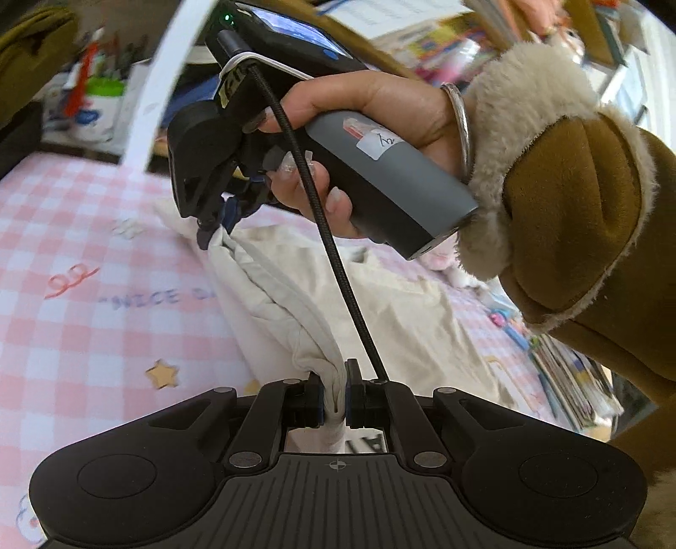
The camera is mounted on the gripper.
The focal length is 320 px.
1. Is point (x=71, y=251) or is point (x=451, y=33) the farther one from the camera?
point (x=451, y=33)
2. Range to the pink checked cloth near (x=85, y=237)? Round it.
~23 cm
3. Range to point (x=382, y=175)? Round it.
~14 cm
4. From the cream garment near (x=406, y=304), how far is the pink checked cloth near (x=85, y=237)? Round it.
~44 cm
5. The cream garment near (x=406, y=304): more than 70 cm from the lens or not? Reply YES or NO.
NO
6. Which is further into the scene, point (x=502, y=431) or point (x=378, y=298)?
point (x=378, y=298)
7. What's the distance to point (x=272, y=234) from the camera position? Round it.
~43 cm
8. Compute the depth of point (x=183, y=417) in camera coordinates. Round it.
~8 cm
